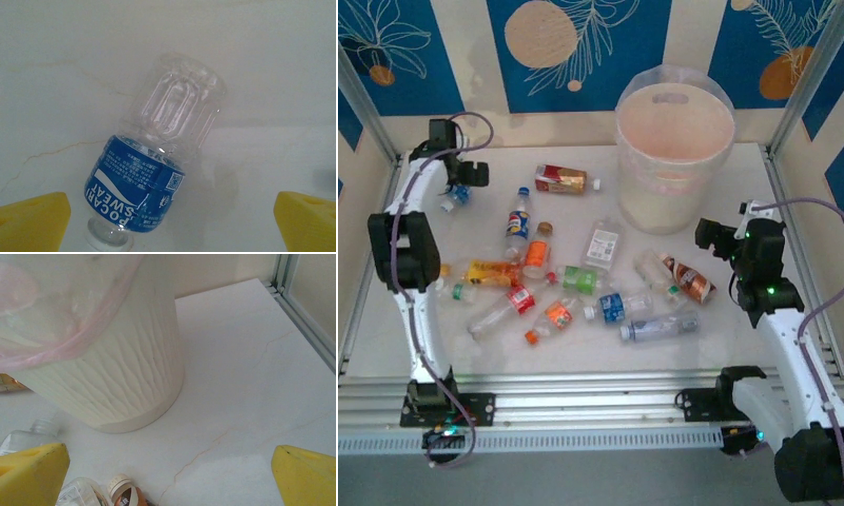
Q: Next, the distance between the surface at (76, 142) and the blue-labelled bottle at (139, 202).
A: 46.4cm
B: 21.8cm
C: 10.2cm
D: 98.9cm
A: C
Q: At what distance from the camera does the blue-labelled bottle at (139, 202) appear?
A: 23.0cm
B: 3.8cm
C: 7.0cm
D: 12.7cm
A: D
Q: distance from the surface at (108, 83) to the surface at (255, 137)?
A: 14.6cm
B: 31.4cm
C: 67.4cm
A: A
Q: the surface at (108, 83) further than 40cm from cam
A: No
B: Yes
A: A
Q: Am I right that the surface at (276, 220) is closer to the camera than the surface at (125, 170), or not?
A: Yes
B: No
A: A
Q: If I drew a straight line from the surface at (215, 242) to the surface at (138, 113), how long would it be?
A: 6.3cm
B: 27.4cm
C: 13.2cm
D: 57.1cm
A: C
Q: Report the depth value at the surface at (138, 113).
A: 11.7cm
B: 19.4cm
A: B
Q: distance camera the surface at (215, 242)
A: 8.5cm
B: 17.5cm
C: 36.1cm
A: B
